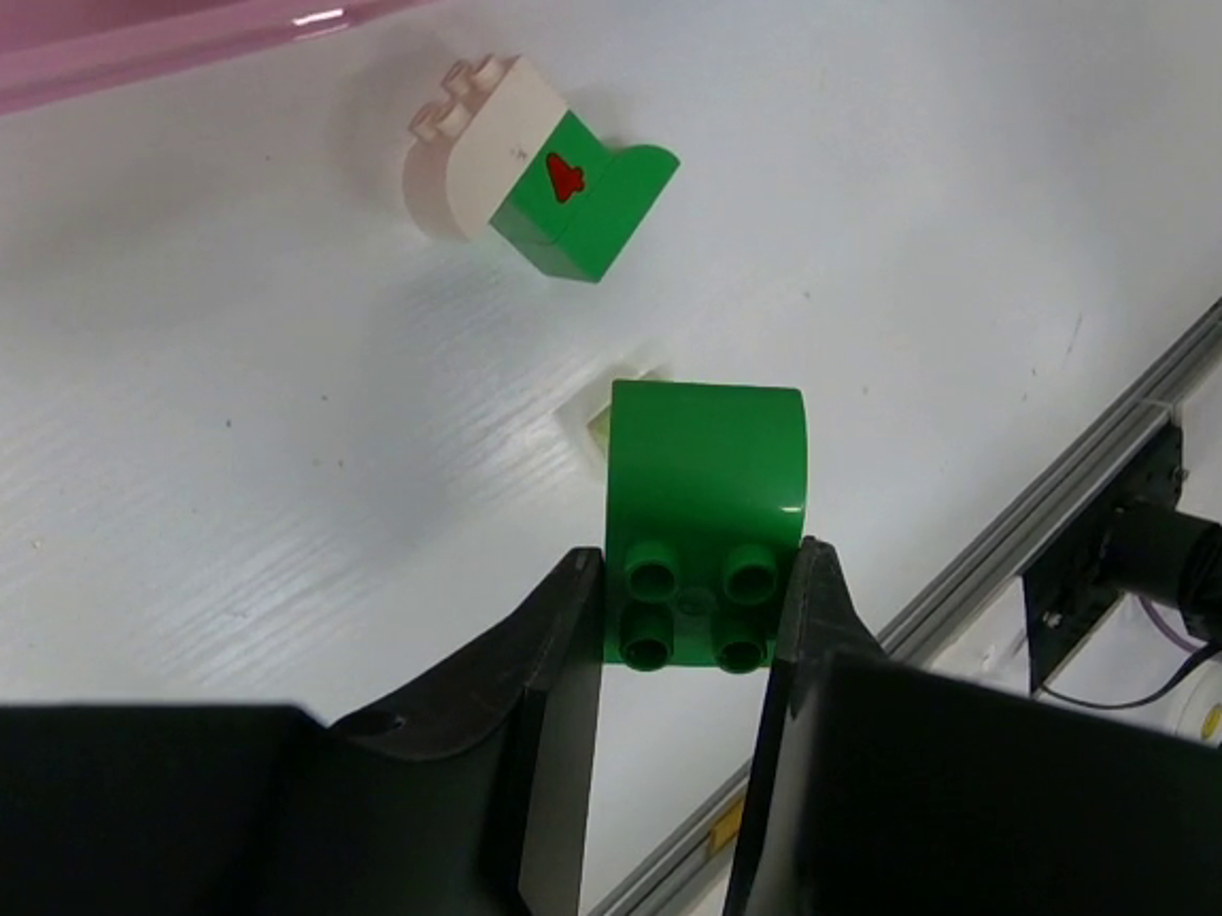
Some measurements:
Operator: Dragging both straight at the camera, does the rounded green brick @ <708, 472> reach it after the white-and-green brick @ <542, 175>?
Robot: no
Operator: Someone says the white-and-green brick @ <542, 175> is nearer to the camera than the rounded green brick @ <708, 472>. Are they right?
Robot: no
